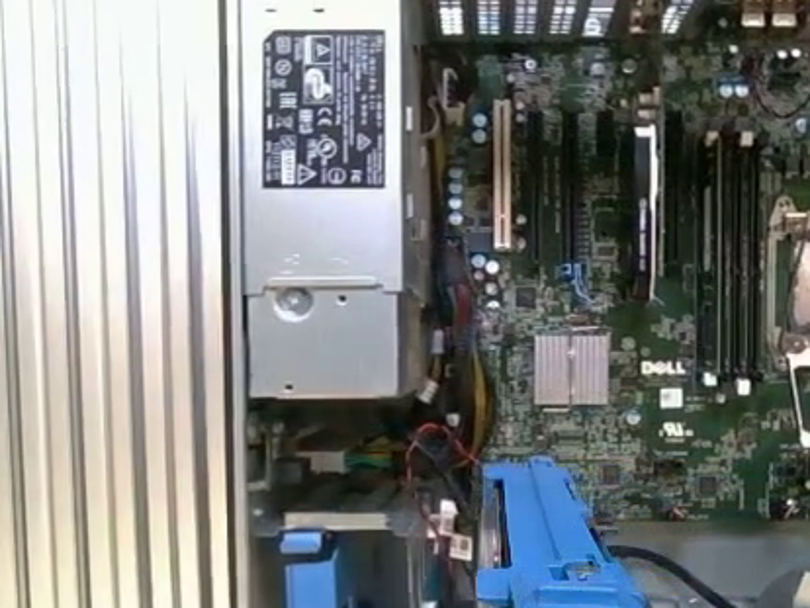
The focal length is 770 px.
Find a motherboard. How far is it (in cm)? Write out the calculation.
Position in the image: (687, 217)
Edge pixels: (714, 31), (717, 516)
Apparent size = √((717 − 714)² + (516 − 31)²) = 485 px
True size ≈ 29.0 cm
Depth = focal length × true size ÷ apparent size = 770 × 29.0 ÷ 485 = 46.0 cm
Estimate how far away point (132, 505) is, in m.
0.49
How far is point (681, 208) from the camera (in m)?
0.45
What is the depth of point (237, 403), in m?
0.32
